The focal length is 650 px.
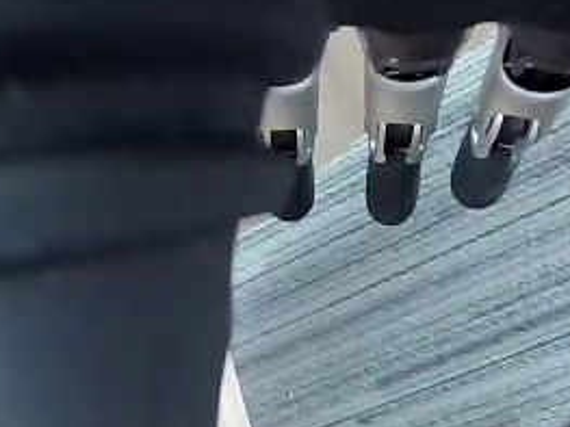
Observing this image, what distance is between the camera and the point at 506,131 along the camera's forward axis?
15.7 centimetres

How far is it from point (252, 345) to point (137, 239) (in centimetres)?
66.7

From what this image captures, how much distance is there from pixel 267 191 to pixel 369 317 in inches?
23.97

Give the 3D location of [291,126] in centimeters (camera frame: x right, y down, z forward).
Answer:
(0.1, -1.7, 14.1)

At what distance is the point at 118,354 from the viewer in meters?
0.053

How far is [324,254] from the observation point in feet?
2.298

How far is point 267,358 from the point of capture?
27.14 inches

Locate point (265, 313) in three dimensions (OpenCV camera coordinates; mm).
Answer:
(-22, 108, 708)

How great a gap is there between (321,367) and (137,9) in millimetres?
635

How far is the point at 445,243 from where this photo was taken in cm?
64.8

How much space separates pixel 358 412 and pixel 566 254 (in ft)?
0.802

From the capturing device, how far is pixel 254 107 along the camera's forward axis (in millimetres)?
60

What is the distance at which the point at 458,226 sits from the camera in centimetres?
64.8

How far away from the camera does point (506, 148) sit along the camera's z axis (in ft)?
0.539

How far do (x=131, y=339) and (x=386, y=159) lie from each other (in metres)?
0.131

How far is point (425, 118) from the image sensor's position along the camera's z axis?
16.2 cm

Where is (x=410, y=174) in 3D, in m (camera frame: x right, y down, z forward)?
(0.034, -0.010, 0.184)

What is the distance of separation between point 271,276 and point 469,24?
638 millimetres
